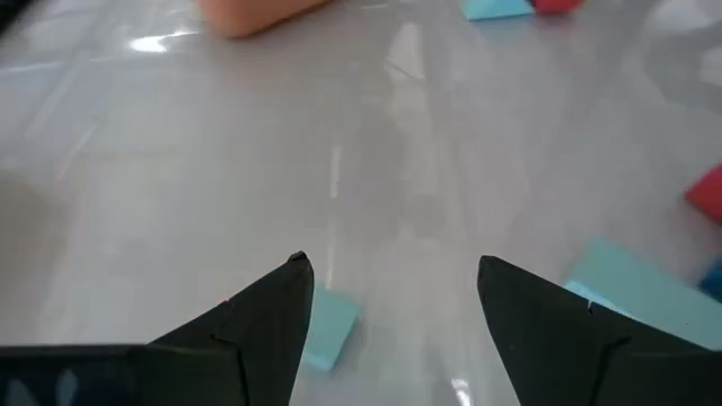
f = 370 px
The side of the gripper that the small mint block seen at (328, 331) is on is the left.
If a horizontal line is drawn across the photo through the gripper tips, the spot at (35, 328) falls below it.
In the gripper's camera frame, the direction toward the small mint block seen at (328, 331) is down.
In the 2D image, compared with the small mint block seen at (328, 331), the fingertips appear higher.
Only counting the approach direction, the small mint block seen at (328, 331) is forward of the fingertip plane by 1.1in.
